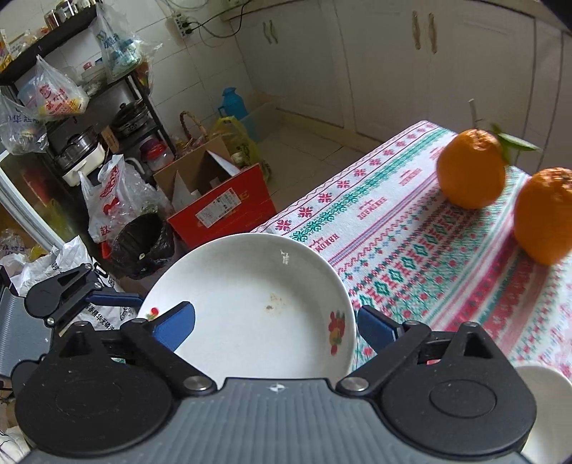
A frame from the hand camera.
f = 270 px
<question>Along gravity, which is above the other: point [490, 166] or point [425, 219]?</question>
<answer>point [490, 166]</answer>
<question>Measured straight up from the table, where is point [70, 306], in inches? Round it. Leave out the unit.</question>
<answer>3</answer>
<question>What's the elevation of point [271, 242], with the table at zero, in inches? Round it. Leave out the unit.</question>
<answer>2</answer>
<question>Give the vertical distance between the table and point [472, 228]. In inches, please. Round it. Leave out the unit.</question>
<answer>0</answer>
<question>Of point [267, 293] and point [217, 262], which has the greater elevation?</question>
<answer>point [217, 262]</answer>
